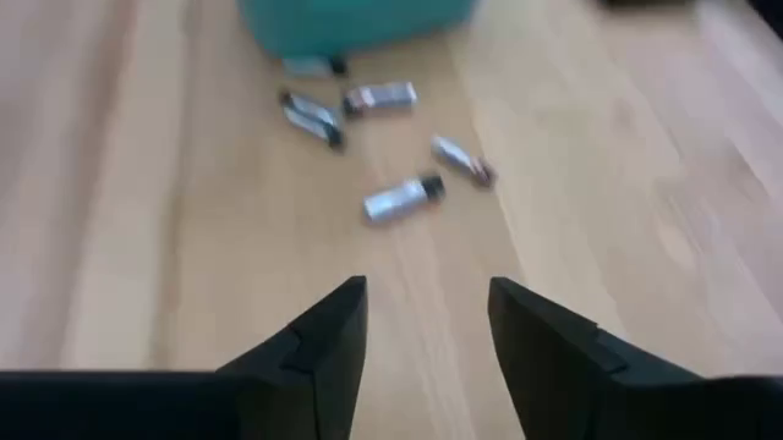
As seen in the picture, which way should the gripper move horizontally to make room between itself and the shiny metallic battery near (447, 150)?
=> Left
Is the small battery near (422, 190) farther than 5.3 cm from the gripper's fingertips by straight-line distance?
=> Yes
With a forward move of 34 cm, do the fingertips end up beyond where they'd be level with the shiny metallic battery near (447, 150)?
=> Yes
